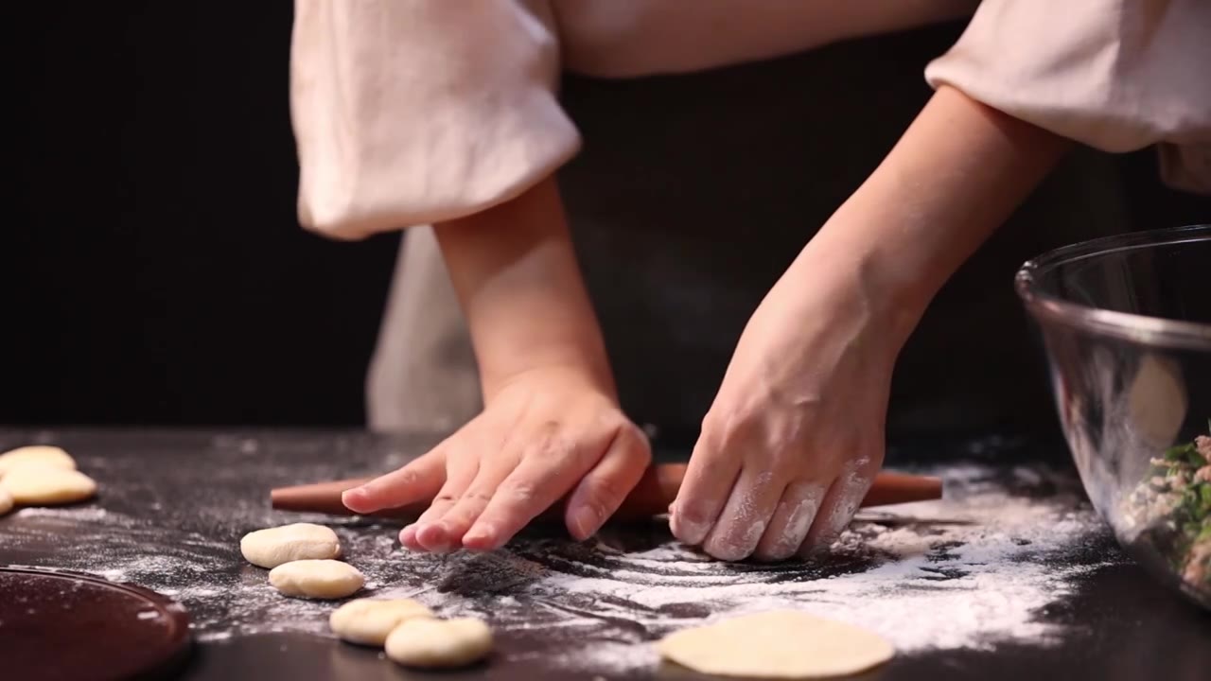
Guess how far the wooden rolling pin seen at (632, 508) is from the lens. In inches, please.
Its depth is about 34.1 in.

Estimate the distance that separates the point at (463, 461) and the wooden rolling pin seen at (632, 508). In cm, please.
Roughly 7.4 cm in a straight line.

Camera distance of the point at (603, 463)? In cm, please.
Maybe 84.7 cm.

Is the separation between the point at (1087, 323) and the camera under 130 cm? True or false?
True

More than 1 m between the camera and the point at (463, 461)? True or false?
False

